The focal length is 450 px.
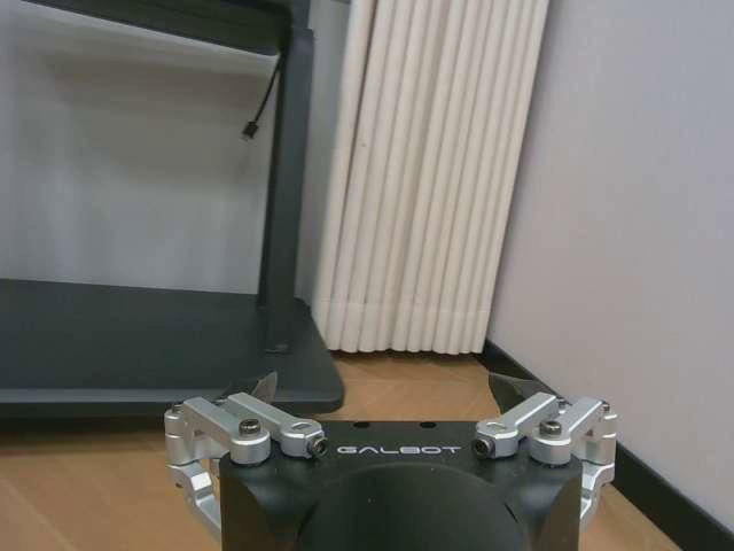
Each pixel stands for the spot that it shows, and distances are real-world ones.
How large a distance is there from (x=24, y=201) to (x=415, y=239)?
743 millimetres

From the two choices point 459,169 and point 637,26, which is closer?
point 637,26

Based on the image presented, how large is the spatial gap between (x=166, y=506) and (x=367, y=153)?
24.24 inches

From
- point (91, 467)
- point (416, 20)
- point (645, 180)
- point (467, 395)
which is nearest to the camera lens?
point (91, 467)

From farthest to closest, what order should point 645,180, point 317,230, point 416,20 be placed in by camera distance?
point 317,230 → point 416,20 → point 645,180

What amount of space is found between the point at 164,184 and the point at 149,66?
21.6 cm

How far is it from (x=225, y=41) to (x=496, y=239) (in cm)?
62.0

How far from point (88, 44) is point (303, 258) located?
0.548 m

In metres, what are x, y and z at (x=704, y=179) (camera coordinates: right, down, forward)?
(0.433, -0.124, 0.554)

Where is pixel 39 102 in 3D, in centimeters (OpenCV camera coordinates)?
(-57.8, -31.7, 80.2)

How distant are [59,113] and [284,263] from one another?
0.535 meters

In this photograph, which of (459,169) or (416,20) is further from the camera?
(459,169)

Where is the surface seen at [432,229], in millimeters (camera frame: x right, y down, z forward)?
(142, -96, 868)

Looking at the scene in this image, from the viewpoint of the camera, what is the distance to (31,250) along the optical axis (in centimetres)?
86.1

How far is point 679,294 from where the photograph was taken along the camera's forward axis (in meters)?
0.575

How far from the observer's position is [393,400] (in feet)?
2.574

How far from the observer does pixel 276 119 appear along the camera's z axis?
728mm

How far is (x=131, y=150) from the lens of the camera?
2.806 feet

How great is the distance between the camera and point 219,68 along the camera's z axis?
84.9 centimetres

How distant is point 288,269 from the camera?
0.685 m

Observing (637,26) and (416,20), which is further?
(416,20)

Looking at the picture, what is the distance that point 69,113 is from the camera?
816 mm

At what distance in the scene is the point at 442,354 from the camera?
1008 mm
